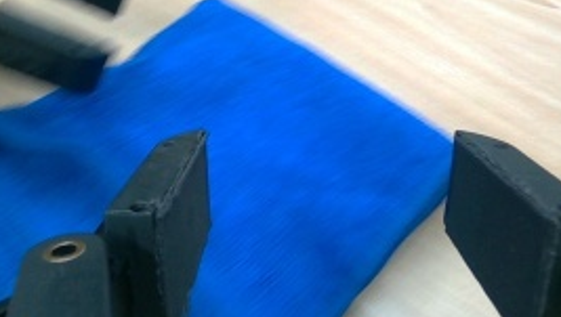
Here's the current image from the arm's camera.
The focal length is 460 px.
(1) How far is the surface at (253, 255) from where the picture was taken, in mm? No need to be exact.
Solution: 161 millimeters
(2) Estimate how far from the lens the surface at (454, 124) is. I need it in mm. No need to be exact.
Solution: 204 millimeters
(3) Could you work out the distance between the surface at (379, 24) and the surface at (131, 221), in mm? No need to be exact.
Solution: 215 millimeters
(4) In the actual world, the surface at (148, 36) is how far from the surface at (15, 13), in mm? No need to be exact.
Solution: 103 millimeters
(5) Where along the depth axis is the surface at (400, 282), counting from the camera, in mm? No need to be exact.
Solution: 162 millimeters
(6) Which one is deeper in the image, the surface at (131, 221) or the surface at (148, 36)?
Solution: the surface at (148, 36)
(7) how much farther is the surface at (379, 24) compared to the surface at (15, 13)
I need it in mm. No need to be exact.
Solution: 100 millimeters
